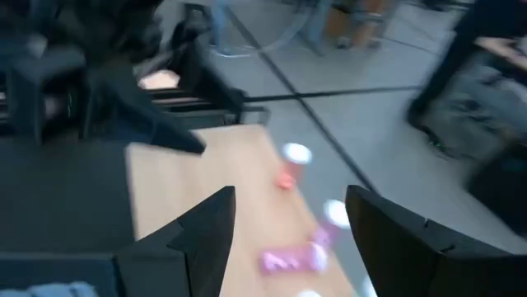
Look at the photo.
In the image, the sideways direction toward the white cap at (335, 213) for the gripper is right.
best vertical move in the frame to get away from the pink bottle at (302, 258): up
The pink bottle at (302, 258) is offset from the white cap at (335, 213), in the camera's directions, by 3.0 cm to the left, 5.5 cm down and 2.3 cm forward.
